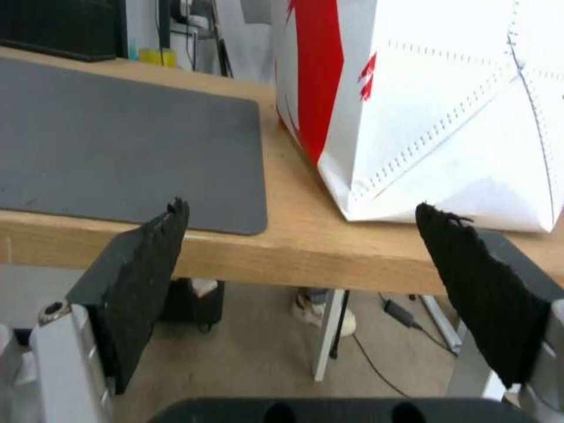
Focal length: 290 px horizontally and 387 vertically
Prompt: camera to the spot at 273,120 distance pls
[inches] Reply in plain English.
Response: The depth is 16.9 in.

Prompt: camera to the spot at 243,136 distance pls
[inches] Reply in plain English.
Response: The depth is 13.6 in.

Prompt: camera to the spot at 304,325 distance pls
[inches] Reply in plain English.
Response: The depth is 48.7 in.

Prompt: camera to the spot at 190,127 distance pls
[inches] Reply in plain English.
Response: The depth is 13.4 in.

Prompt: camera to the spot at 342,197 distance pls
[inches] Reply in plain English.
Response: The depth is 8.2 in.

